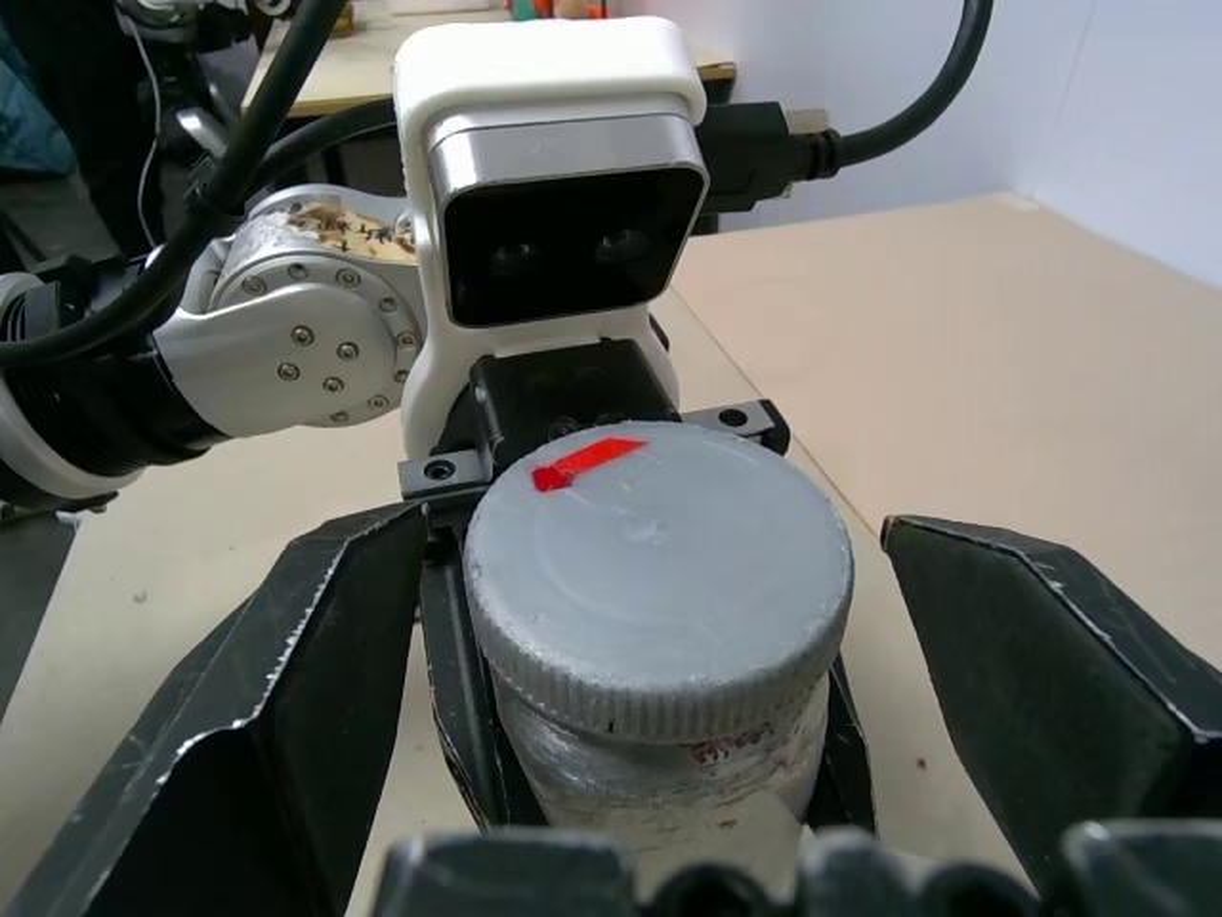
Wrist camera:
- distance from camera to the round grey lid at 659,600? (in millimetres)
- 80 millimetres
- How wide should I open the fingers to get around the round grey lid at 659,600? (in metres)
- 0.042 metres
